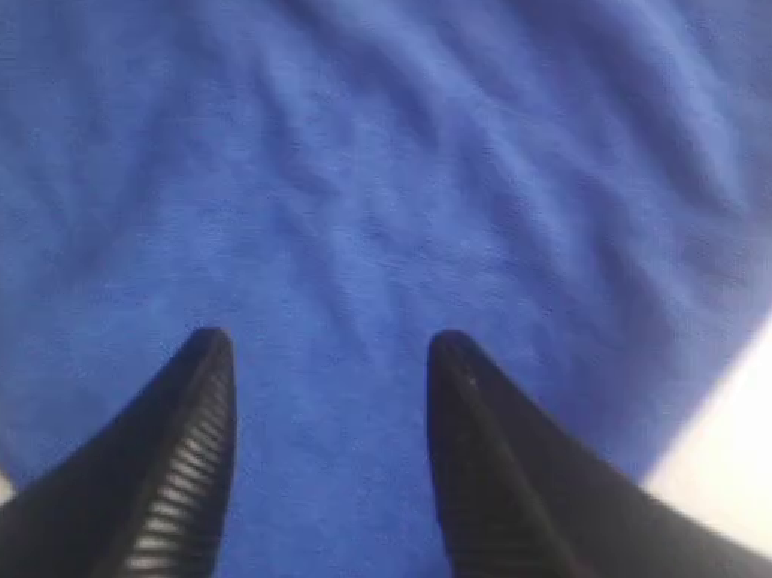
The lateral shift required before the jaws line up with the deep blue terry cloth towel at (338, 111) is 6 millimeters right.
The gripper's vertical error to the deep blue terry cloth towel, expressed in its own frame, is 17 millimeters up.
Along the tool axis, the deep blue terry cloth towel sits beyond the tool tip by 116 millimeters.
